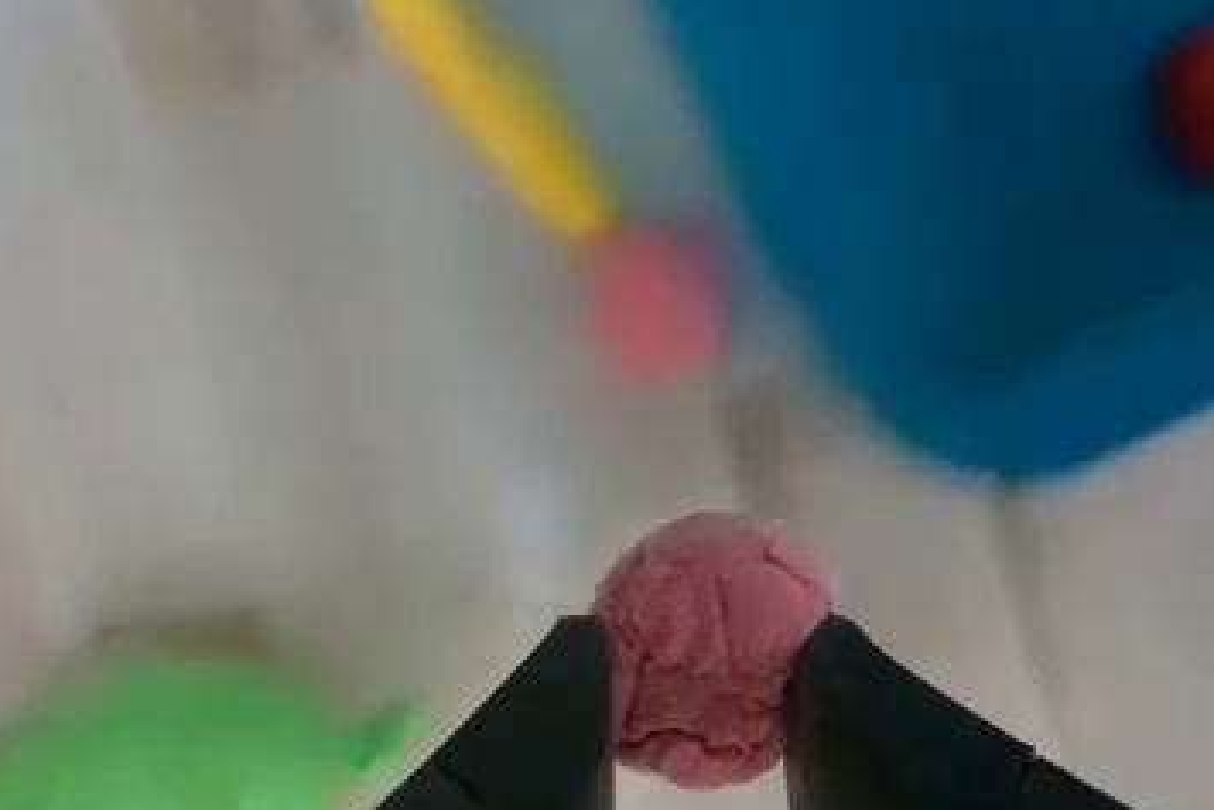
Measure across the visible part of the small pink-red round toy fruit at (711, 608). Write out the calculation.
Actual size ≈ 2.6 cm
Edge pixels: (658, 773), (741, 517)
Size in pixels = sqrt((741 - 658)^2 + (773 - 517)^2) = 269 px
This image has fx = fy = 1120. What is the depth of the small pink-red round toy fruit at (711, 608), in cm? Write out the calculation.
Distance = focal length * actual size / size in pixels = 1120 * 2.6 / 269 = 10.8 cm
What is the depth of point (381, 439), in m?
0.21
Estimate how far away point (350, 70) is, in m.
0.20
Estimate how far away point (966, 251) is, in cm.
20.1
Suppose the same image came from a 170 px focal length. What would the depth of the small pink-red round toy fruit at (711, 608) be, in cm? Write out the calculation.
Distance = focal length * actual size / size in pixels = 170 * 2.6 / 269 = 1.6 cm
